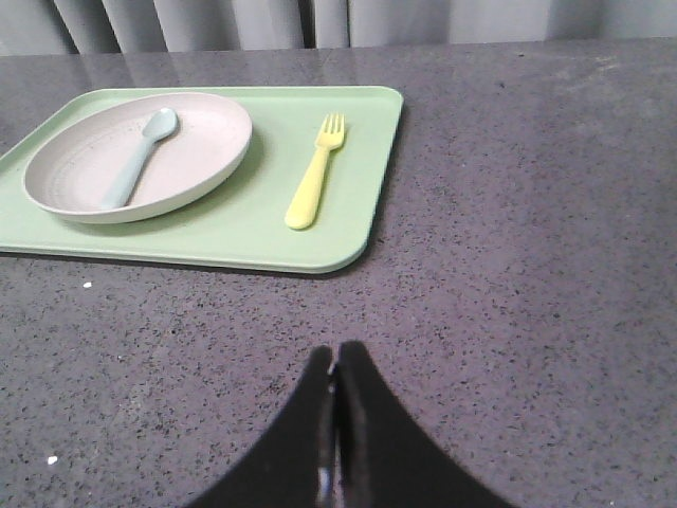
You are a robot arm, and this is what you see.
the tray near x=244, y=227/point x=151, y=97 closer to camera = The tray near x=244, y=227
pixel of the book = Not in this picture
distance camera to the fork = 0.43 meters
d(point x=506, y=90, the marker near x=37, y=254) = No marker visible
